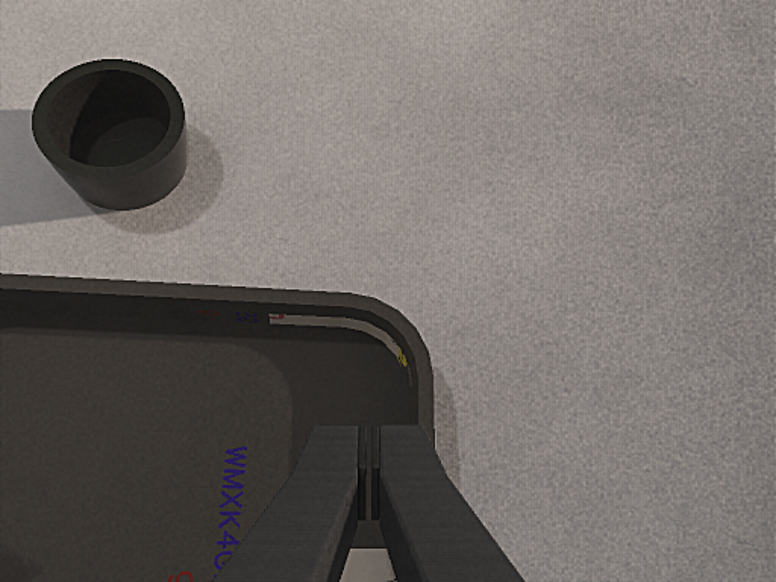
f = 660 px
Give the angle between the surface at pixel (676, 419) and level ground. ~0 degrees
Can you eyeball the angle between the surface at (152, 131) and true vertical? ~90 degrees
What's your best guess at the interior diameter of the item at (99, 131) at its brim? ~3.0 cm
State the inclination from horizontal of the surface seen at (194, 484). ~0 degrees
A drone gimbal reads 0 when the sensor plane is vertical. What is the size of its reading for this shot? ~66 degrees
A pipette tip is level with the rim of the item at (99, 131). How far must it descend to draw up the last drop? ~1.6 cm
